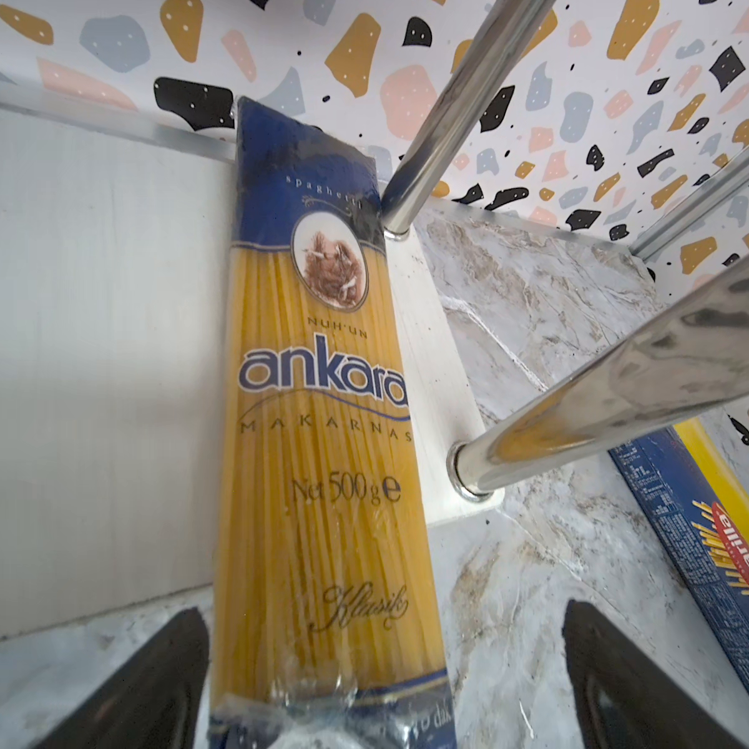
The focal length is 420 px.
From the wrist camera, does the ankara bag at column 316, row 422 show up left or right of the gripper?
Left.
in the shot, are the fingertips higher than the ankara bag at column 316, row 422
No.
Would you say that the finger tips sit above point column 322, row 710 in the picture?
Yes.
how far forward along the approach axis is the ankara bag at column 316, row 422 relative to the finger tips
77 mm.
